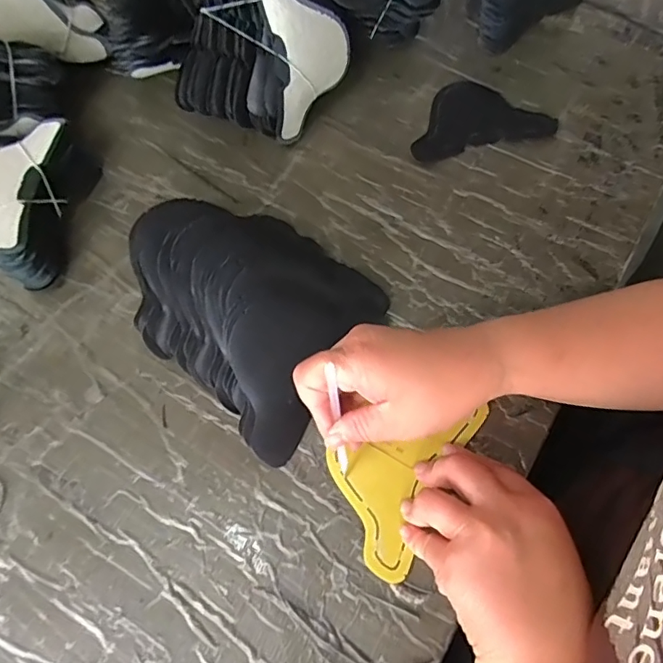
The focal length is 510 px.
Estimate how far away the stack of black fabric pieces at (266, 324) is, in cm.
39.8
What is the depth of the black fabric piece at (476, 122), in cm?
49.7
